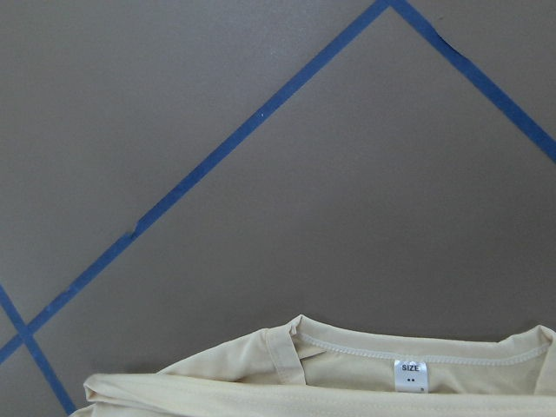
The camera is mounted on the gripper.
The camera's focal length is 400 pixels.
> Camera distance of pixel (274, 377) (m)? Number only.
0.283
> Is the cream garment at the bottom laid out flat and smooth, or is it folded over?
It is folded over, with one layer of cloth lying across the front.
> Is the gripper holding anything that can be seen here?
No gripper fingers are visible, so I can't see it holding anything.
> Hey, which is nearer the camera, pixel (349, 299) or pixel (93, 153)?
pixel (349, 299)
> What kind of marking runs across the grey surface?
Straight blue stripes, like tape
> Is pixel (45, 287) farther from the camera than the collar at (417, 348)? True or false?
true
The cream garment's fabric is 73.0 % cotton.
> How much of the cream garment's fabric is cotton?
73.0 %
> Along the viewing direction, how far away is pixel (231, 228) (m)? Number only.
0.301
